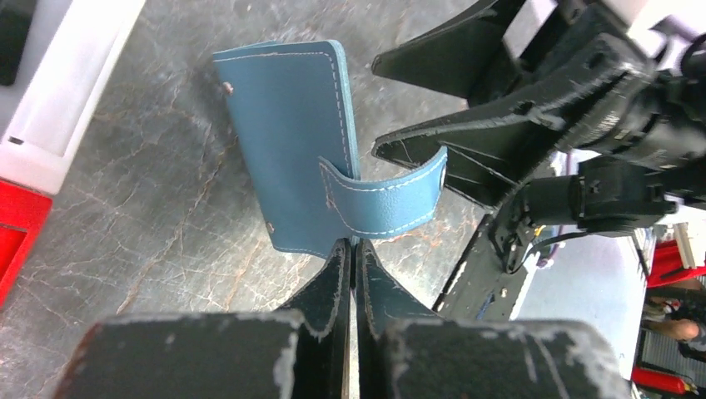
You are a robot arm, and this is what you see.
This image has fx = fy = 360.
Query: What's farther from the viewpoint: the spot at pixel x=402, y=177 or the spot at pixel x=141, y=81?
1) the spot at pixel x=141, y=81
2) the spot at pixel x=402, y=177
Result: 1)
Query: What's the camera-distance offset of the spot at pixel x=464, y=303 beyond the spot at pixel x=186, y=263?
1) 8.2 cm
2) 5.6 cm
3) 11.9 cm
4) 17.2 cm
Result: 4)
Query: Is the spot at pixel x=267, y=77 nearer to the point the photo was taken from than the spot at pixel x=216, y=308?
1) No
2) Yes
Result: 2)
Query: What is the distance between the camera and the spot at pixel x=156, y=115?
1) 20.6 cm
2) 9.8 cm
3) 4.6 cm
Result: 1)
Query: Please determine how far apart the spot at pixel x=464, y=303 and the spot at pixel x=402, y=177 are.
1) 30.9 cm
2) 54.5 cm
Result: 1)
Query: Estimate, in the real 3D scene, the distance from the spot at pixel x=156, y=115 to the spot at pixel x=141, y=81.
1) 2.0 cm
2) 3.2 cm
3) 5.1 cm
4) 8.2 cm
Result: 1)
